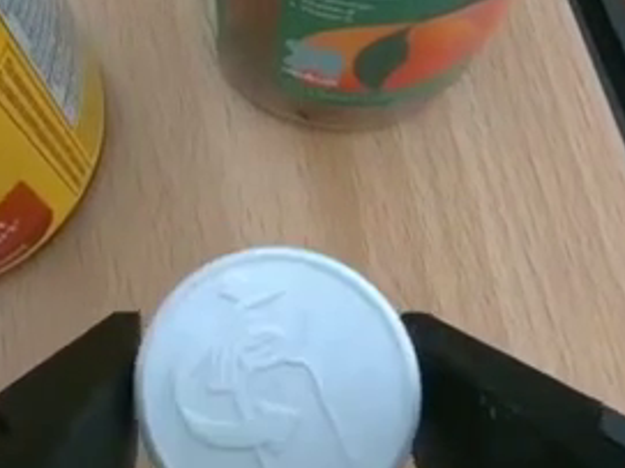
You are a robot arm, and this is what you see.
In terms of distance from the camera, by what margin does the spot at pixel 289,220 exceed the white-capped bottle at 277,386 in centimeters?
7.3
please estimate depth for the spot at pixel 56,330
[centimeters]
15.1
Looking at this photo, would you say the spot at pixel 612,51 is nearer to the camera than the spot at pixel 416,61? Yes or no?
No
